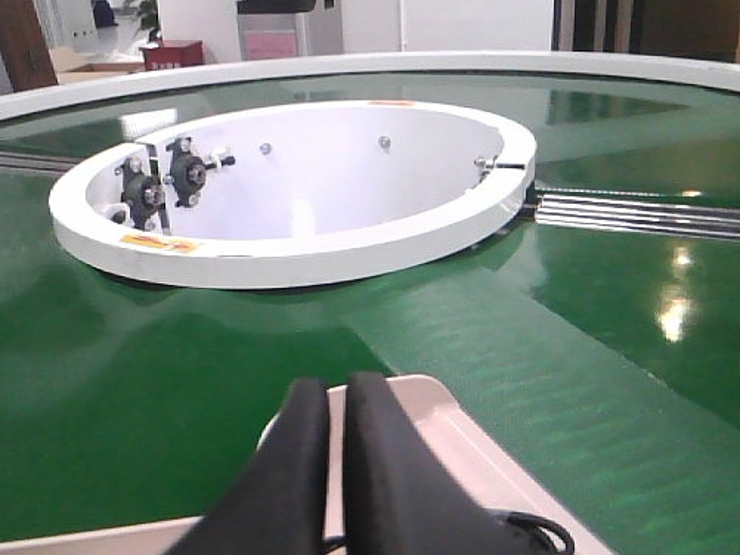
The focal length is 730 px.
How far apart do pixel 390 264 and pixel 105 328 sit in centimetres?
25.3

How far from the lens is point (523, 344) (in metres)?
0.556

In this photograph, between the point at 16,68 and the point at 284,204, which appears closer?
the point at 284,204

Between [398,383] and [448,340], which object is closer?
[398,383]

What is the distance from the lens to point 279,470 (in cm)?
8.7

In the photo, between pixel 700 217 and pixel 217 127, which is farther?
pixel 217 127

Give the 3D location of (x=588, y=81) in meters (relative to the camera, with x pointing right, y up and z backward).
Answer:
(0.420, 0.379, -1.426)

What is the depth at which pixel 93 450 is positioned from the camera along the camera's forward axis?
1.516ft

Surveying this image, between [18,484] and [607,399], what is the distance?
1.218ft

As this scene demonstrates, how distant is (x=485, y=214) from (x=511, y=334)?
0.182 meters

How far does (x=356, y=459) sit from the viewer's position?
10.0 centimetres

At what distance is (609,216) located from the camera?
0.786m

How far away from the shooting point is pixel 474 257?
699 millimetres

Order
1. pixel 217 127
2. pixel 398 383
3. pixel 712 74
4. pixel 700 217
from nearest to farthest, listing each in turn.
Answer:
pixel 398 383 < pixel 700 217 < pixel 217 127 < pixel 712 74

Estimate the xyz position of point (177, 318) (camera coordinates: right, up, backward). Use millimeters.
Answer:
(-164, -34, -615)

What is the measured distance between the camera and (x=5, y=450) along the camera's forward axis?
18.29 inches

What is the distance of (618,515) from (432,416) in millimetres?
123

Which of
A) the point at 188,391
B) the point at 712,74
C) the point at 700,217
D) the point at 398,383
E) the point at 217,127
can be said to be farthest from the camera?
the point at 712,74

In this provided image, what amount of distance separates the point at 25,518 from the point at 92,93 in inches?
51.84

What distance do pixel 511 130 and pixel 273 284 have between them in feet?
1.528

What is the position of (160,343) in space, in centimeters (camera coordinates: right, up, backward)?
(-16.7, -5.2, -57.8)

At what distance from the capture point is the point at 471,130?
3.409ft

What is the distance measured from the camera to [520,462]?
440 millimetres
